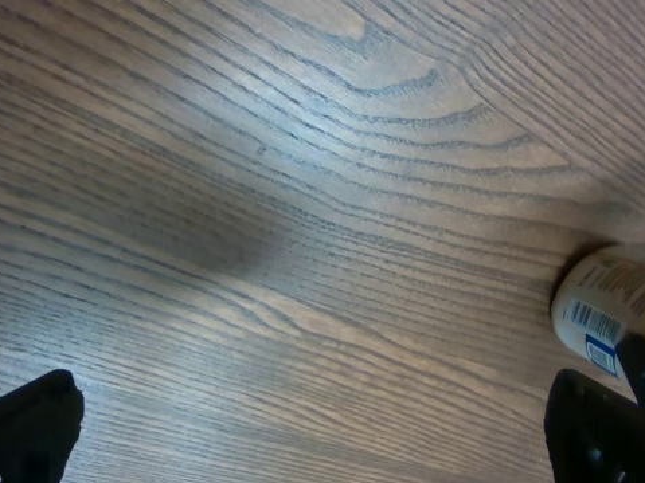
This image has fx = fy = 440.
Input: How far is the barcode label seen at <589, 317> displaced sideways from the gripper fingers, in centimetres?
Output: 15.3 centimetres to the right or so.
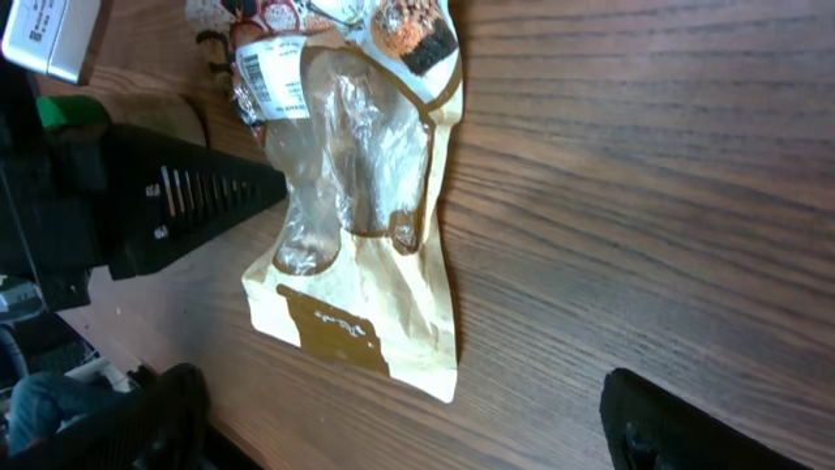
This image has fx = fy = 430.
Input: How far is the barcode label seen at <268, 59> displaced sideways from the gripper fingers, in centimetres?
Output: 7.4 centimetres to the left or so.
